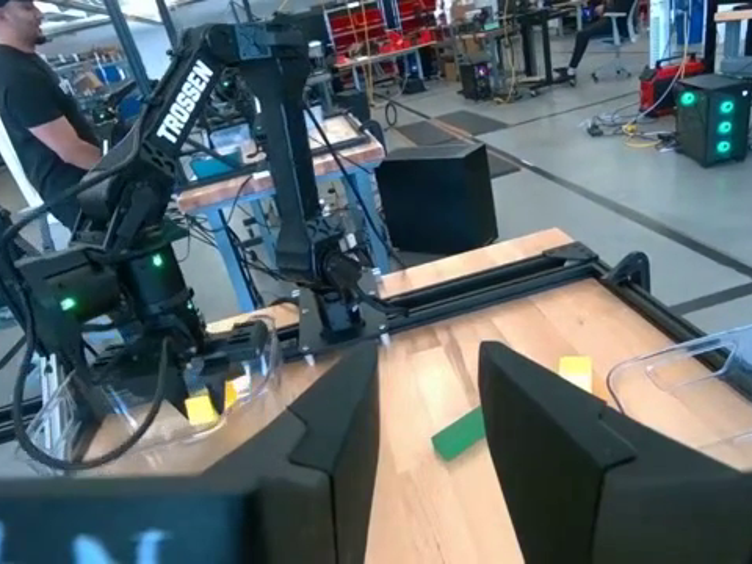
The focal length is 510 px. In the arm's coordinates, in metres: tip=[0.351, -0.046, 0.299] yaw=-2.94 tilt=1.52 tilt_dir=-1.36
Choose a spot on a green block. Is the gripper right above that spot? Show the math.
Green block: at (455, 439)
Where the gripper would land: below the picture
Gap right in the picture ≈ -0.008 m
Gap up in the picture ≈ 0.296 m
Picture right, in the arm's axes = (cos(yaw), sin(yaw)) = (cos(-2.94), sin(-2.94)) = (-0.980, -0.200)
Picture up, in the arm's axes = (-sin(yaw), cos(yaw)) = (0.200, -0.980)
Move = gap right × picture right + gap up × picture up = -0.008 × (-0.980, -0.200) + 0.296 × (0.200, -0.980) = (0.067, -0.288) m
New position = tip + move = (0.351, -0.046) + (0.067, -0.288) = (0.418, -0.334) m
Distance to move = √(0.067² + (-0.288)²) = 0.296 m
Lined up (within 0.02 m)? 0.296 ≥ 0.02, so no
